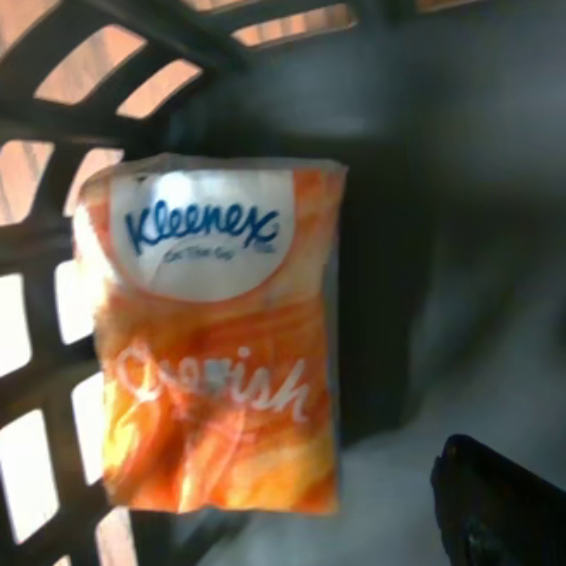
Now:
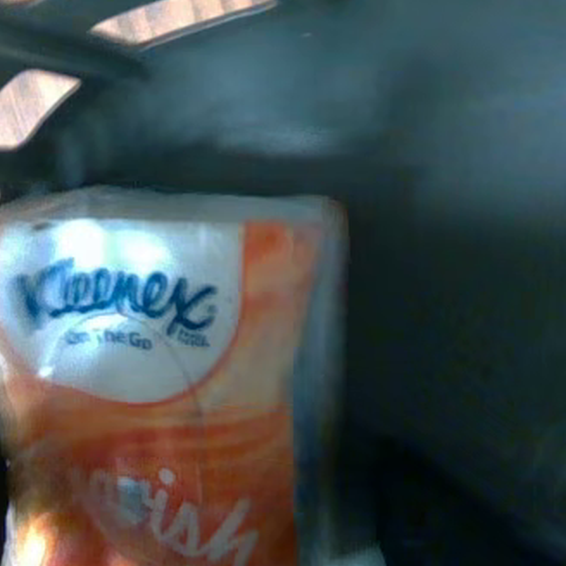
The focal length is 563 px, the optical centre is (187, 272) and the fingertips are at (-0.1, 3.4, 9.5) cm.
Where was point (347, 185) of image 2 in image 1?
[383, 158]
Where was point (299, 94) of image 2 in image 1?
[357, 90]
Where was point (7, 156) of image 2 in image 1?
[135, 124]
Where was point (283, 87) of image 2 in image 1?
[346, 85]
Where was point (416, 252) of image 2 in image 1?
[433, 207]
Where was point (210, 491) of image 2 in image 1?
[278, 357]
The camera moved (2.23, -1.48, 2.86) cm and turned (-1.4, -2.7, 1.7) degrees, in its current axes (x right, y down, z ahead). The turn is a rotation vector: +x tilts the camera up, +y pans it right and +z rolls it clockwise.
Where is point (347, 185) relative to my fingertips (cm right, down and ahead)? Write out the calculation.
In image 1: (383, 158)
Lens distortion: small
Corrected for the turn = (383, 158) rotated by (1.4, 2.7, -1.7) degrees = (411, 135)
Parallax in x = 411 - 347 = 64 px
Pixels from centre = 411 - 187 = 224 px
Depth = (focal length * move right - pixels from centre * move ahead) / parallax = (563 * 2.23 - 224 * 2.86) / 64 = (1255.49 - 640.64) / 64 = 614.85 / 64 = 9.6 cm
Right of the camera = (x - centre x) * depth / focal length = (347 - 187) * 9.6 / 563 = 2.7 cm
Down from the camera = (y - centre y) * depth / focal length = (185 - 272) * 9.6 / 563 = -1.5 cm
Offset = (right, down, depth) - fingertips = (2.7, -1.5, 9.6) - (-0.1, 3.4, 9.5) = (2.8, -4.9, 0.1) cm
Between the fingers? no
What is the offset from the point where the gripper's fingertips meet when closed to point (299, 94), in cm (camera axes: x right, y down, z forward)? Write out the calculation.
In image 1: (357, 90)
Lens distortion: small
Corrected for the turn = (357, 90) rotated by (1.4, 2.7, -1.7) degrees = (382, 66)
Parallax in x = 382 - 299 = 83 px
Pixels from centre = 382 - 187 = 195 px
Depth = (focal length * move right - pixels from centre * move ahead) / parallax = (563 * 2.23 - 195 * 2.86) / 83 = (1255.49 - 557.7) / 83 = 697.79 / 83 = 8.4 cm
Right of the camera = (x - centre x) * depth / focal length = (299 - 187) * 8.4 / 563 = 1.7 cm
Down from the camera = (y - centre y) * depth / focal length = (94 - 272) * 8.4 / 563 = -2.7 cm
Offset = (right, down, depth) - fingertips = (1.7, -2.7, 8.4) - (-0.1, 3.4, 9.5) = (1.8, -6.1, -1.1) cm
Between the fingers? no
